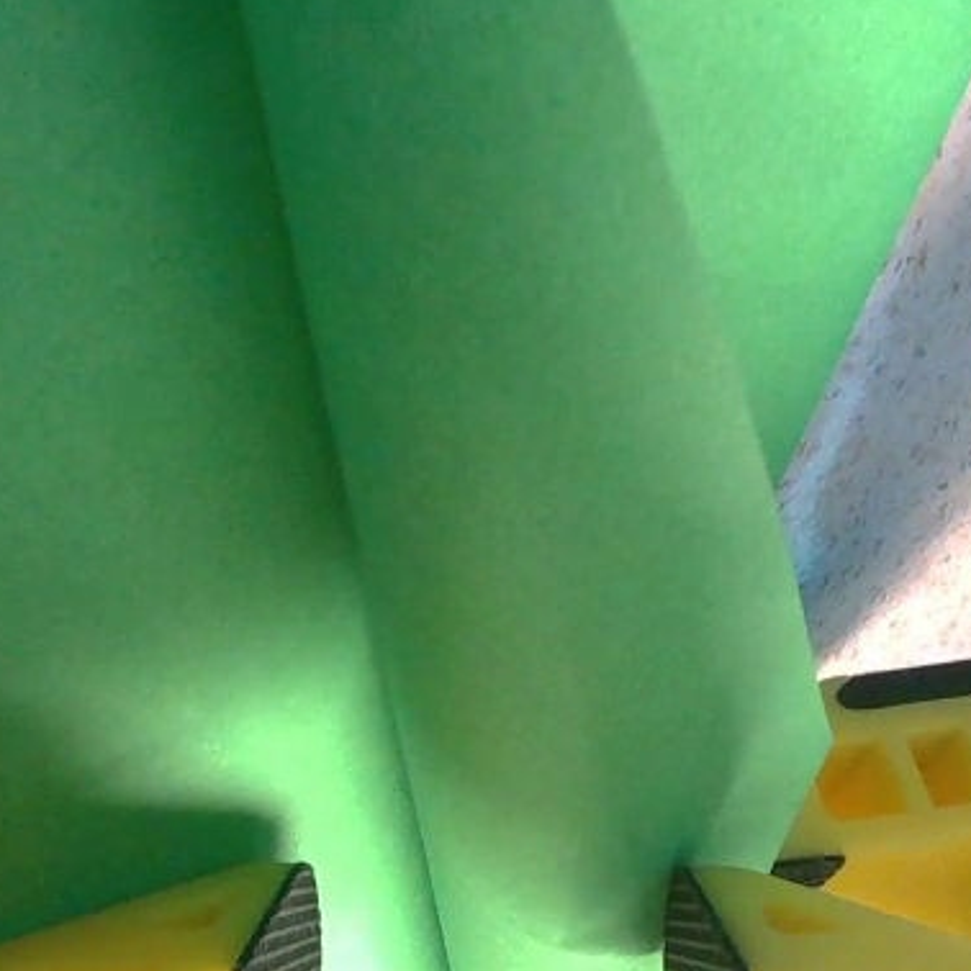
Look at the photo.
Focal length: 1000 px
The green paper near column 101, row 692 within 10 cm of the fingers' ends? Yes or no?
yes

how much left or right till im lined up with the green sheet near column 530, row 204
0.2 cm to the right

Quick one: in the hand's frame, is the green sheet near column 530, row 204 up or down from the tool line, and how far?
6.4 cm up

